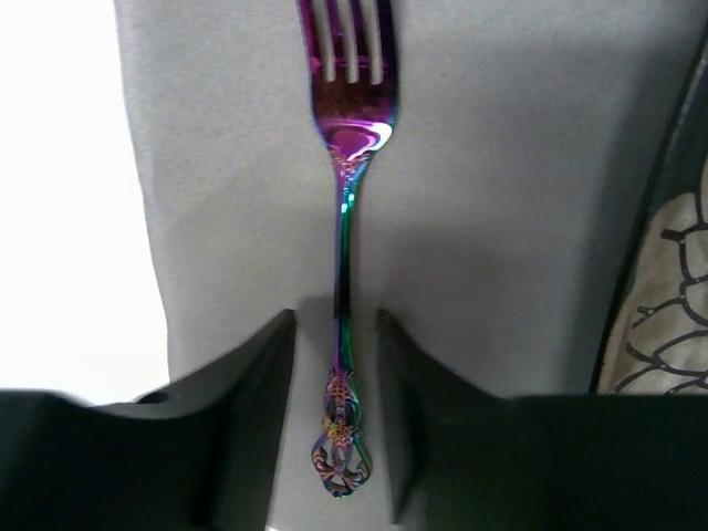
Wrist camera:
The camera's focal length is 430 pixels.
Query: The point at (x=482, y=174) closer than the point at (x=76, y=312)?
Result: yes
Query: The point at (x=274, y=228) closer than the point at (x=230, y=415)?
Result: no
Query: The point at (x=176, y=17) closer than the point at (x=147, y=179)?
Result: yes
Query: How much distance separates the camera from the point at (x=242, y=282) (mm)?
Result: I'd say 167mm.
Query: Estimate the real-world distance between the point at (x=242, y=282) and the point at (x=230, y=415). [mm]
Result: ~96mm
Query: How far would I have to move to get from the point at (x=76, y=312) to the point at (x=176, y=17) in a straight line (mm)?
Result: Straight line: 157mm.
